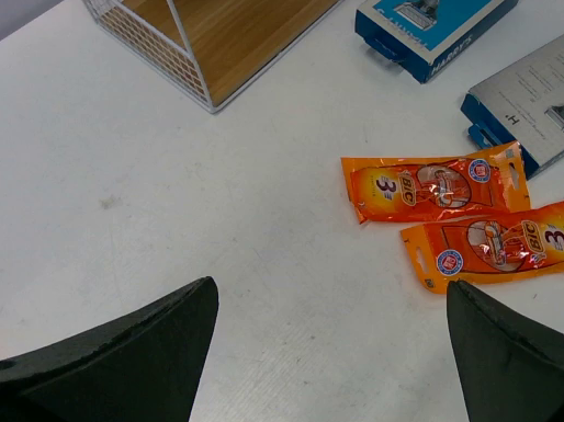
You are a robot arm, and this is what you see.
Horizontally, the blue razor box @ column 424, row 19 falls on this side of the gripper in the photo: right
With respect to the orange packet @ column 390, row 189, the fingertips show up on the left side of the frame.
Considering only the image's vertical axis, the way the orange packet lies from the blue razor box @ column 424, row 19 is down.
